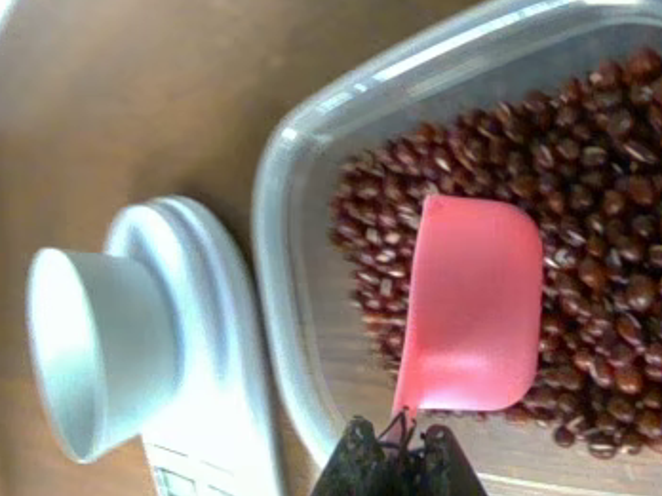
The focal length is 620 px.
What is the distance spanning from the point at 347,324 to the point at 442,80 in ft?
0.307

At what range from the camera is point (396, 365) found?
20.2 cm

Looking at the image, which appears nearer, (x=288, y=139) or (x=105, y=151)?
(x=288, y=139)

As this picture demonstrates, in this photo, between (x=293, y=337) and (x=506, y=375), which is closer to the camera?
(x=506, y=375)

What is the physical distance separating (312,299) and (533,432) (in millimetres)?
83

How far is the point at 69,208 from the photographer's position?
62.9 cm

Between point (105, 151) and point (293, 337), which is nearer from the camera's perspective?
point (293, 337)

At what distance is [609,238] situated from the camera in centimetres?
14.1

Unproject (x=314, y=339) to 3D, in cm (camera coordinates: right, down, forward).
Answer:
(-0.5, 3.0, 20.6)

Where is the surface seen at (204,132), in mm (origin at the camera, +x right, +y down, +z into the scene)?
(-77, -72, 395)

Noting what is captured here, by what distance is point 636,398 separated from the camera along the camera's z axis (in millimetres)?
137

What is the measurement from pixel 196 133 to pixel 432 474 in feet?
1.173

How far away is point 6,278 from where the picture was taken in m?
0.876

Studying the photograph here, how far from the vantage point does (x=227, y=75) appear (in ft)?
1.201

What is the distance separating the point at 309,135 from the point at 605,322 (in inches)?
3.87

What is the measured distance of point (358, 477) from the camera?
0.240 ft

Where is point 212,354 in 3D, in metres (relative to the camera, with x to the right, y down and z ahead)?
(-0.062, 0.057, 0.342)

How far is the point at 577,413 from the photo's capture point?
0.148 m

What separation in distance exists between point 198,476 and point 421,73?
1.086 feet

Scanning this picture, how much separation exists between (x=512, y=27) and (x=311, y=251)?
10.7 centimetres

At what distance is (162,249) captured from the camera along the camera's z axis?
0.360m

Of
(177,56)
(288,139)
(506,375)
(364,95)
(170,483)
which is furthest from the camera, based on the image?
(170,483)

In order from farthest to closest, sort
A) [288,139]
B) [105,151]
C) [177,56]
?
[105,151] → [177,56] → [288,139]
